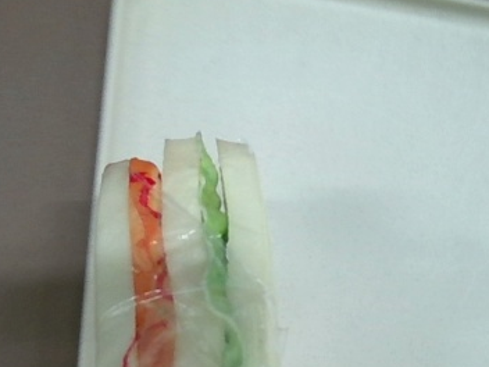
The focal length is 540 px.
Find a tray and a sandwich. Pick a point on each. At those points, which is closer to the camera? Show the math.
Tray: pixel (454, 174), depth ≈ 27.2 cm
Sandwich: pixel (184, 341), depth ≈ 11.4 cm
Depths: 11.4 < 27.2
Answer: sandwich
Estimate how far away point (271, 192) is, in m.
0.258
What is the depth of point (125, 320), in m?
0.115
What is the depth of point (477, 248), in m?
0.276
